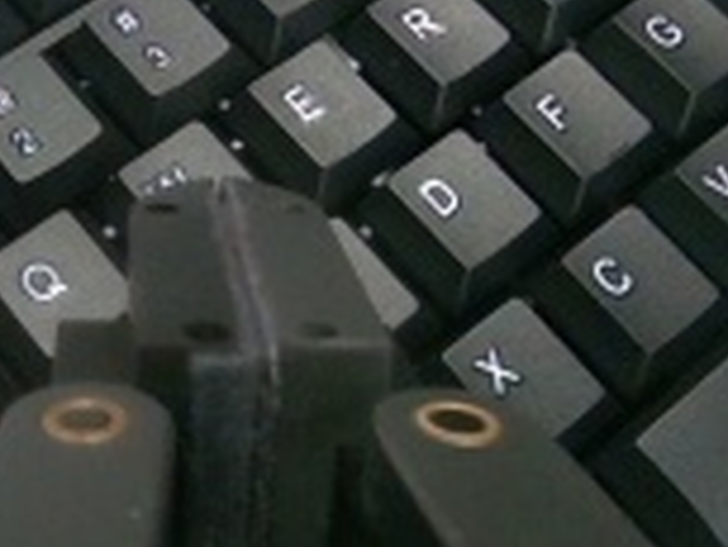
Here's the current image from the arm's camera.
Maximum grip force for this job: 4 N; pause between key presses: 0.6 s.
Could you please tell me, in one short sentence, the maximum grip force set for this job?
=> The maximum grip force is set to 4 N.
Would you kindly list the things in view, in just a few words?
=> Robot gripper, keyboard with lettered keys
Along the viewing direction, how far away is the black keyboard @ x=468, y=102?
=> 13.4 centimeters.
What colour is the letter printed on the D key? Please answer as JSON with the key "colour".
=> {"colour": "white"}
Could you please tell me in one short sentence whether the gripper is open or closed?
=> The gripper appears to be closed.
